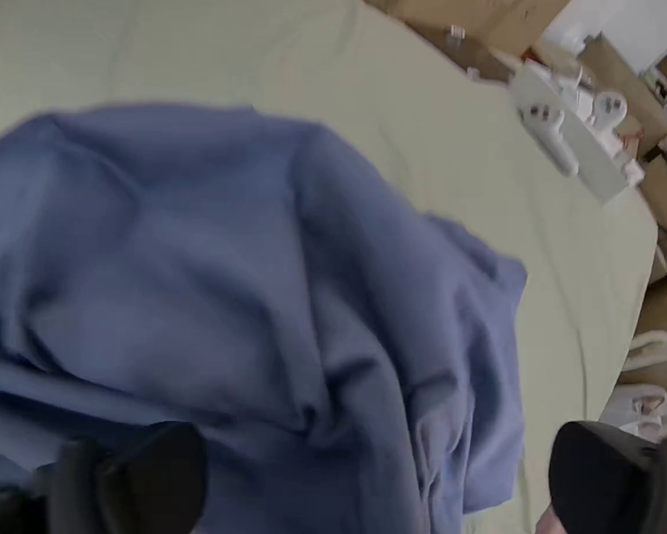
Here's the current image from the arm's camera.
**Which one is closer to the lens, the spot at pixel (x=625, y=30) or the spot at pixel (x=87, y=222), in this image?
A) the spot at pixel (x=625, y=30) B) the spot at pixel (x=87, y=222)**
B)

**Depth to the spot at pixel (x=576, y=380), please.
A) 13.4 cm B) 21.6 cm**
B)

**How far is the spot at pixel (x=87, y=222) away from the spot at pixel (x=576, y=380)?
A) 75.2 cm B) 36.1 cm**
B)

